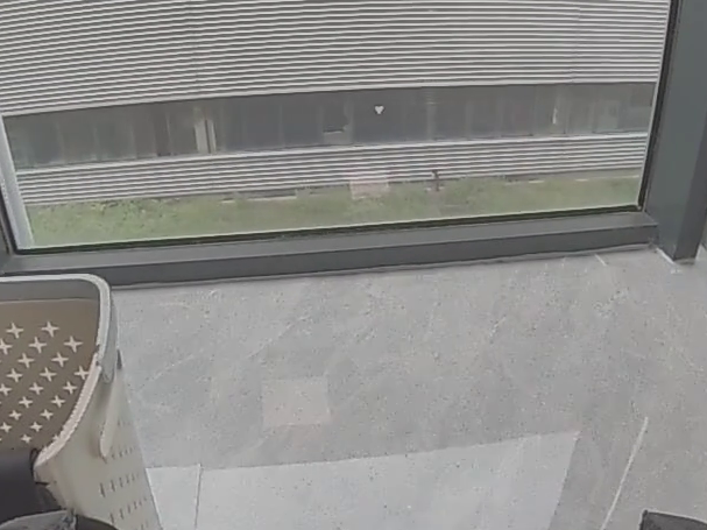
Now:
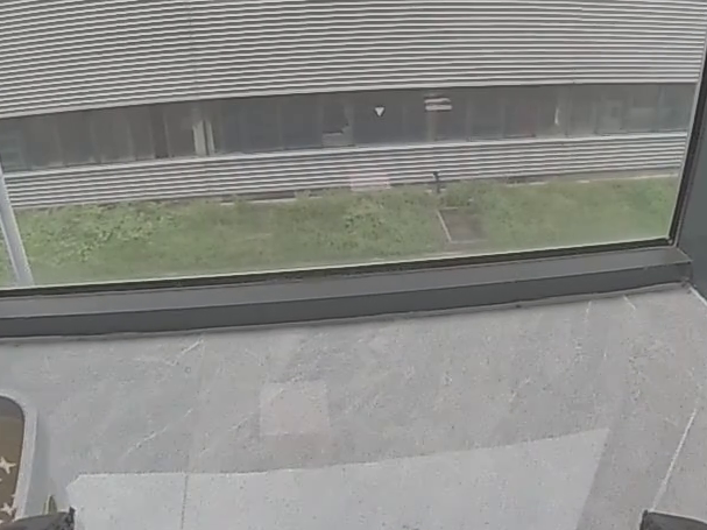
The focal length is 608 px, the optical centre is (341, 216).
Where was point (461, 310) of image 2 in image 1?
[449, 265]
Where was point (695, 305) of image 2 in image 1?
[660, 262]
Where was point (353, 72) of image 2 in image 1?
[353, 54]
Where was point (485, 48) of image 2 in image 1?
[467, 33]
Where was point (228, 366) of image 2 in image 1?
[243, 309]
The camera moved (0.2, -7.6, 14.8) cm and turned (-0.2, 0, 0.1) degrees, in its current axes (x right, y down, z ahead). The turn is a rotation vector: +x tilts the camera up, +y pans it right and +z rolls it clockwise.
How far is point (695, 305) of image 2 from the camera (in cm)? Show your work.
Same point in image 1: (660, 262)
Lens distortion: too large to triangulate
Estimated depth ≈ 107.2 cm
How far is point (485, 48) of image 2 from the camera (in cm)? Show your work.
Same point in image 1: (467, 33)
Lens distortion: small
With the camera's turn undone = (467, 33) rotated by (0.2, 0, -0.1) degrees = (467, 30)
Shift in x = 467 − 485 = -18 px
Pixels from centre = 467 − 341 = 126 px
Depth = (focal length × move right − pixels from centre × move ahead) ÷ shift = (608 × 0.2 − 126 × 14.8) ÷ (-18) = (121.6 − 1864.8) ÷ (-18) = -1743.2 ÷ (-18) = 96.8 cm
